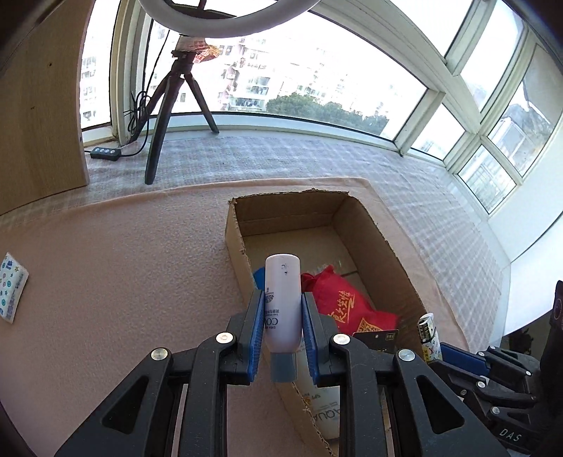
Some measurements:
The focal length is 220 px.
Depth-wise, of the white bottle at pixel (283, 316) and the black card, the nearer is the white bottle.
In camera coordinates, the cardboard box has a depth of 30.6 cm.
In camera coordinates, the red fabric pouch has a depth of 19.6 cm.
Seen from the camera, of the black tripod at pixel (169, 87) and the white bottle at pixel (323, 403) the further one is the black tripod.
